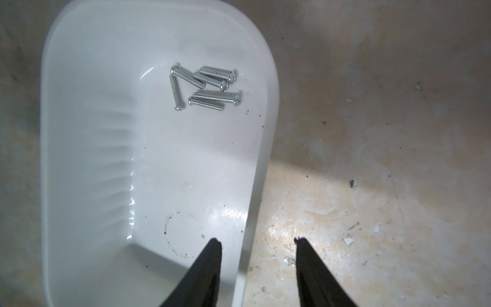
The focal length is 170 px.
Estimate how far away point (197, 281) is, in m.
0.064
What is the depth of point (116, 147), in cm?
17.1
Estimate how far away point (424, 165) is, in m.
0.127
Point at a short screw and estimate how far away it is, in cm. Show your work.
Pixel: (220, 83)
Edges: (195, 72), (227, 87)
Size in pixels = √((227 − 195)² + (87 − 72)²) = 35 px
True size ≈ 3.3 cm
Depth = focal length × true size / size in pixels = 170 × 3.3 / 35 = 16.0 cm
